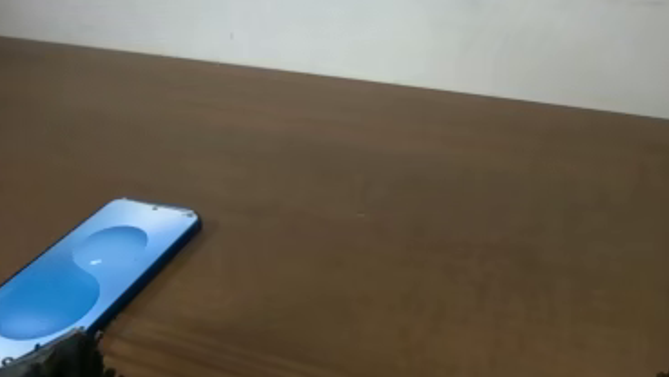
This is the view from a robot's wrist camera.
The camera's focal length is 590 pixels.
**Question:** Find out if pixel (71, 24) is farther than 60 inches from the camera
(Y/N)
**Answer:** N

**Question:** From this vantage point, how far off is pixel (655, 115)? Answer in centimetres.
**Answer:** It's 55.8 centimetres away.

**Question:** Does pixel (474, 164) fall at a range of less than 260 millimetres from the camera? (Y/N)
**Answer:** N

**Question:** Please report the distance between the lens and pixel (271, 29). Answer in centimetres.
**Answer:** Somewhere near 65.2 centimetres.

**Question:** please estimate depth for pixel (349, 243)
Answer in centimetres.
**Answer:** It's about 40.3 centimetres away.

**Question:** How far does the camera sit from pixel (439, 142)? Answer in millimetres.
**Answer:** Pixel (439, 142) sits about 522 millimetres away.

